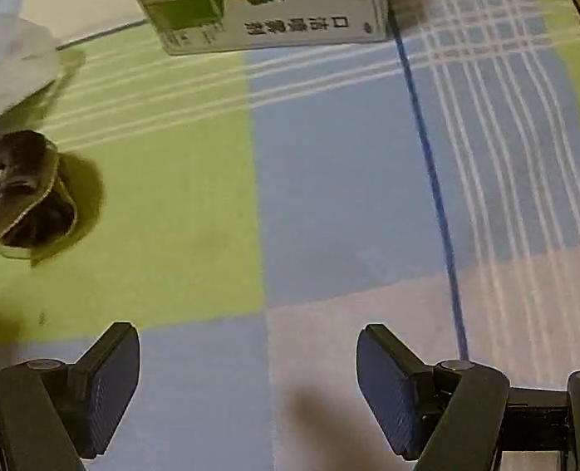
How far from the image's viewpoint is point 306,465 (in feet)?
0.718

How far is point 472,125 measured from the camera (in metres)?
0.255

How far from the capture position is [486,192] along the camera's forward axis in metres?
0.243

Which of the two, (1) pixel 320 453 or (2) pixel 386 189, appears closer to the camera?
(1) pixel 320 453

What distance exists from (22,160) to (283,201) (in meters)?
0.118

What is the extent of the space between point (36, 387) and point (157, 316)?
6.69 inches

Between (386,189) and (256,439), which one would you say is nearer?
(256,439)

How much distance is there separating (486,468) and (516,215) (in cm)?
18.4

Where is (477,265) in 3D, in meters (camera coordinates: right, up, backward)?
(0.073, -0.012, -0.233)

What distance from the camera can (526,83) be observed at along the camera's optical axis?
256 mm

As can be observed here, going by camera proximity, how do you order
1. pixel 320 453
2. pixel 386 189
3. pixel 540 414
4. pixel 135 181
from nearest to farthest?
pixel 540 414
pixel 320 453
pixel 386 189
pixel 135 181

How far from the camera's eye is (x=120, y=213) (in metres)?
0.277

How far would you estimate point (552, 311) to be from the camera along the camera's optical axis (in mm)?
220

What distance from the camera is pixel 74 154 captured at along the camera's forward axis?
29.7 cm

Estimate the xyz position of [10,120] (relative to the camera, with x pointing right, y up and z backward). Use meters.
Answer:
(-0.155, 0.063, -0.316)

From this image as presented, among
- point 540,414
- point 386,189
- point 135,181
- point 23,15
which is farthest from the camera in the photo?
point 23,15

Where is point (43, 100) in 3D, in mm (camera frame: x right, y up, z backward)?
(-135, 73, -316)

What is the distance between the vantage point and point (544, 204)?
235mm

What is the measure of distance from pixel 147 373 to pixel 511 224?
15.8 cm

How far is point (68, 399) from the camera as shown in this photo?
0.306 ft

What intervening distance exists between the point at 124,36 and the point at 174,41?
1.65 inches

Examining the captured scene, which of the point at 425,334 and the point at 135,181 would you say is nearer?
the point at 425,334
